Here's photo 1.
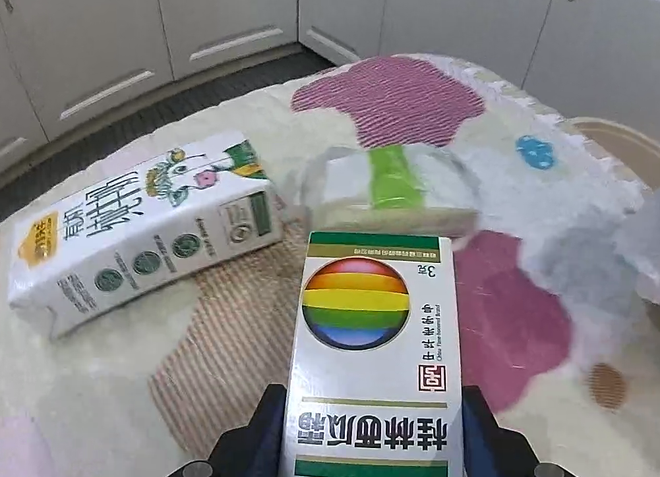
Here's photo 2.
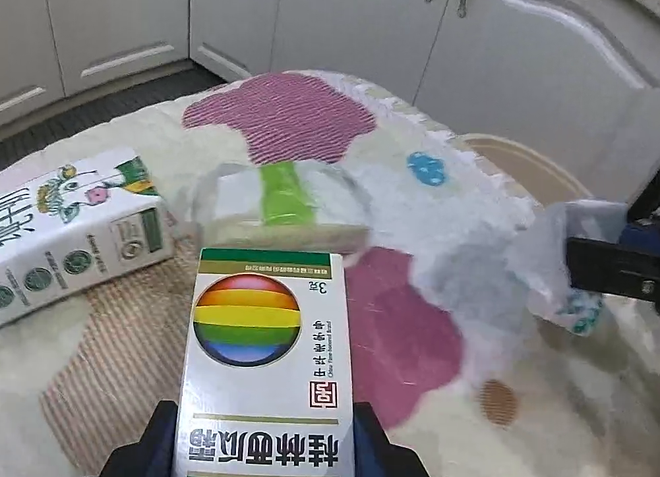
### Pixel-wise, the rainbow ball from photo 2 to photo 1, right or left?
right

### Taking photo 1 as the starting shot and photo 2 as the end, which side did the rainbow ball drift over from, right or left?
right

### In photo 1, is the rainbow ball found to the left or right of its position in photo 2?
right

